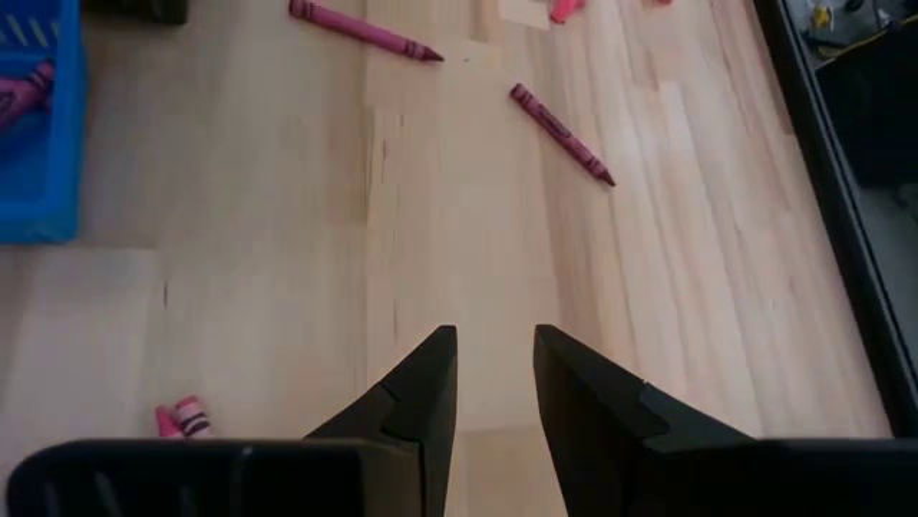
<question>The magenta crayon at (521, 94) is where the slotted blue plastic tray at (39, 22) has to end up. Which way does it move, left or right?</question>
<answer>right</answer>
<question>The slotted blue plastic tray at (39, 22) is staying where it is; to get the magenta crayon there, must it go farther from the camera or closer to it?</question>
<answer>closer</answer>
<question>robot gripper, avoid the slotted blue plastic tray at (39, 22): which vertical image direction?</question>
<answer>down</answer>
